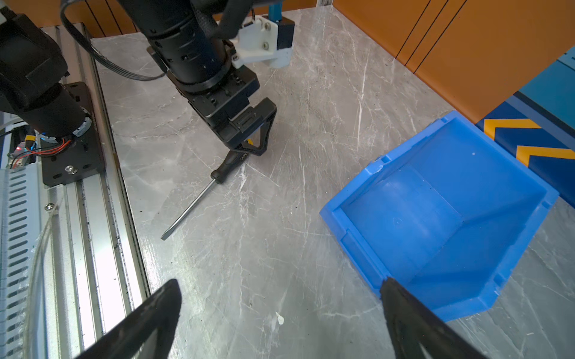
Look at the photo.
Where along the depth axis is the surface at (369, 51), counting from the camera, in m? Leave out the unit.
0.579

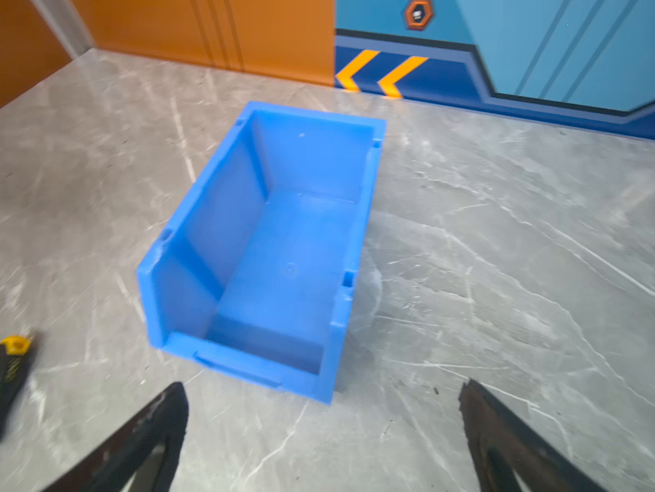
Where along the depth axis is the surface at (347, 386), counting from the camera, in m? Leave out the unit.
0.256

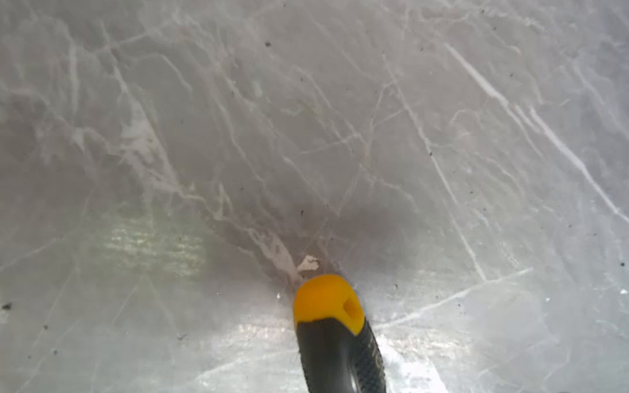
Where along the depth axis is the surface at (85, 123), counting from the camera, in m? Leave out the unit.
0.139

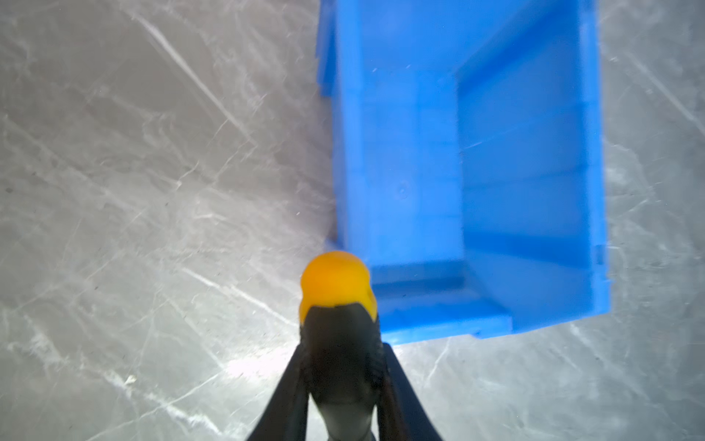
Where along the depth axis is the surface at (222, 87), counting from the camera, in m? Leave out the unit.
0.214

